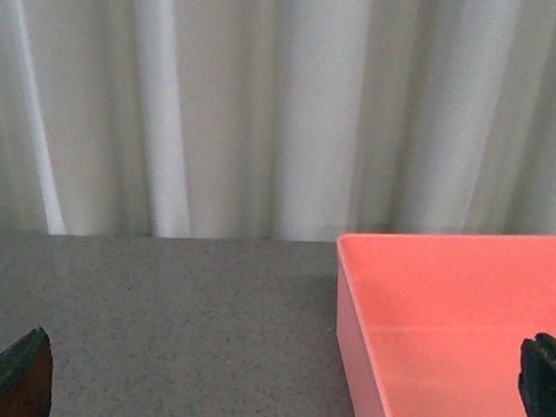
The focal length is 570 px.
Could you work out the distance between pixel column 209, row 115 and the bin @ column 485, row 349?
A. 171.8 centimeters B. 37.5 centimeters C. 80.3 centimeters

B

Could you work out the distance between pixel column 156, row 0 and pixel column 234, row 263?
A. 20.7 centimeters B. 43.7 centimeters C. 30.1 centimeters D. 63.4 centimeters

C

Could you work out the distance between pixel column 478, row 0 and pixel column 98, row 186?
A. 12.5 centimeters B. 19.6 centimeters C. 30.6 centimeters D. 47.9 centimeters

D

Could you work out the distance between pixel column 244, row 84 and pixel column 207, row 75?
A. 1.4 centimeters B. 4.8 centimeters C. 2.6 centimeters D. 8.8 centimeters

B

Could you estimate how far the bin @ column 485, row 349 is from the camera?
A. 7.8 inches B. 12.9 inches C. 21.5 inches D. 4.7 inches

C

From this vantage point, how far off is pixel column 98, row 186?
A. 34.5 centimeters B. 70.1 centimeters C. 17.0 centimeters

B

